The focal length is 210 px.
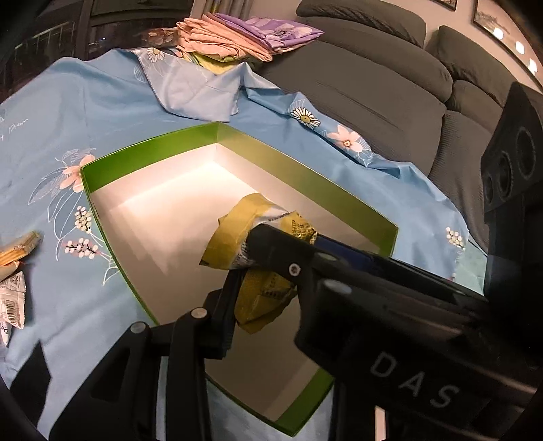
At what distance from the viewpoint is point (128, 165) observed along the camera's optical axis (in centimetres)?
18.5

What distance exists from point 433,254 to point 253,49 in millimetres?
682

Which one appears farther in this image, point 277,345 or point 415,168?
point 415,168

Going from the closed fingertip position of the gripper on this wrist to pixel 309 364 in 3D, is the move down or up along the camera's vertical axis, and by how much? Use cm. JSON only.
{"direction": "down", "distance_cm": 8.1}

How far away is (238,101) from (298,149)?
0.24m

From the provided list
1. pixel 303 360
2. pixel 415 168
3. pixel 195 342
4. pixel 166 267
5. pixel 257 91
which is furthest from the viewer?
pixel 257 91

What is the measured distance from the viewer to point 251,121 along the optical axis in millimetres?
480

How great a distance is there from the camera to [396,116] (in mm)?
448

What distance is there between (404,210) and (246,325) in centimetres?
40.9

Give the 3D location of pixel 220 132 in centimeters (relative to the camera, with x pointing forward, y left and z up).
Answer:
(26.6, 7.2, 12.5)

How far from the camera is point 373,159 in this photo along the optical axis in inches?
18.71

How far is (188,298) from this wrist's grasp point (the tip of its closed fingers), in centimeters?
8.0

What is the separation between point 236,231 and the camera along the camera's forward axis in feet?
0.33

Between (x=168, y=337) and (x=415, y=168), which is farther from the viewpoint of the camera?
(x=415, y=168)

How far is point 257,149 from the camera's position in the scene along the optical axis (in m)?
0.24

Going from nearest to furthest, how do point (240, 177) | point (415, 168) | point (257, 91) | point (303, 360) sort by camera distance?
1. point (303, 360)
2. point (240, 177)
3. point (415, 168)
4. point (257, 91)

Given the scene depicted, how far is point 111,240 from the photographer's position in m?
0.17

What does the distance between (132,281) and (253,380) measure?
132 millimetres

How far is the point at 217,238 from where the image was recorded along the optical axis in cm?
10.1

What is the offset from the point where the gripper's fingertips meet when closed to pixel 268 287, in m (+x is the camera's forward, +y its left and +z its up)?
(-0.031, 0.001, 0.003)

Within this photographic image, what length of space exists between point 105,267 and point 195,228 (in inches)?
4.27

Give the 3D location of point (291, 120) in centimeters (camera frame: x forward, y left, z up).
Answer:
(45.8, -4.6, 24.3)

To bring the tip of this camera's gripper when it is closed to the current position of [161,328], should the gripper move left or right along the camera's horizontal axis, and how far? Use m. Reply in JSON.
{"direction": "left", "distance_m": 0.046}

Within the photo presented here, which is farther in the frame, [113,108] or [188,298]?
[113,108]

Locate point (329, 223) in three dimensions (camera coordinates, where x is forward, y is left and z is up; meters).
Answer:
(0.230, -0.065, -0.001)

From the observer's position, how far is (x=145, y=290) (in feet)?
0.49

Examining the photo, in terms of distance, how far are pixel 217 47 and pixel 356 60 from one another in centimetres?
43.5
